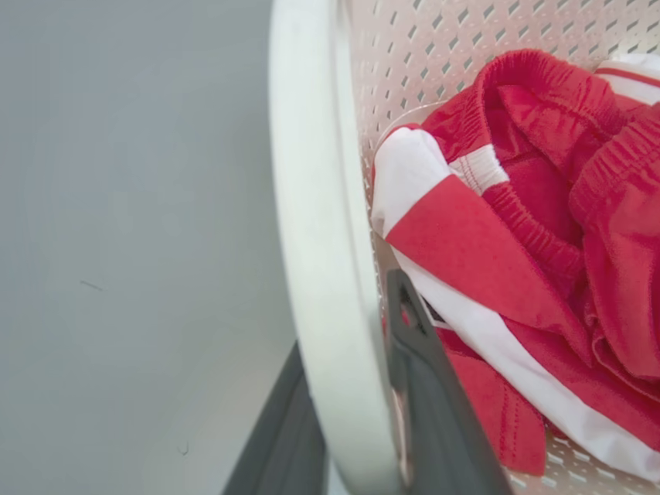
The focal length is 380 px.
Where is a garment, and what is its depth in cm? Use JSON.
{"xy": [559, 216], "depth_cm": 15.7}
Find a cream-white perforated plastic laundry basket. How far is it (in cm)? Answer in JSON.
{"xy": [377, 54], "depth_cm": 14.5}
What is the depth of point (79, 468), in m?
0.196
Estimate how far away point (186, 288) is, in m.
0.213
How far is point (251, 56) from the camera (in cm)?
23.0
